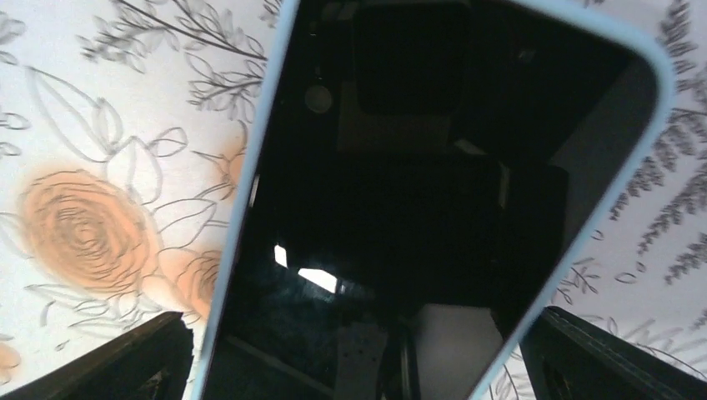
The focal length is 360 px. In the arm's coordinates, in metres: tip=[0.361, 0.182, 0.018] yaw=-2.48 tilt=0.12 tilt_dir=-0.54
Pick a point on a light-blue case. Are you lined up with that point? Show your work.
Light-blue case: at (660, 79)
Spot straight below the gripper: (362, 324)
Offset right in the picture ≈ 0.061 m
Offset up in the picture ≈ 0.062 m
Picture right, in the arm's axes = (cos(yaw), sin(yaw)) = (cos(-2.48), sin(-2.48)) = (-0.789, -0.614)
Picture up, in the arm's axes = (-sin(yaw), cos(yaw)) = (0.614, -0.789)
Move = offset right * picture right + offset up * picture up = 0.061 * (-0.789, -0.614) + 0.062 * (0.614, -0.789) = (-0.010, -0.086) m
New position = tip + move = (0.361, 0.182) + (-0.010, -0.086) = (0.351, 0.096) m
Length of the move = sqrt((-0.010)^2 + (-0.086)^2) = 0.087 m
Lined up (within 0.02 m)? 0.087 >= 0.02, so no
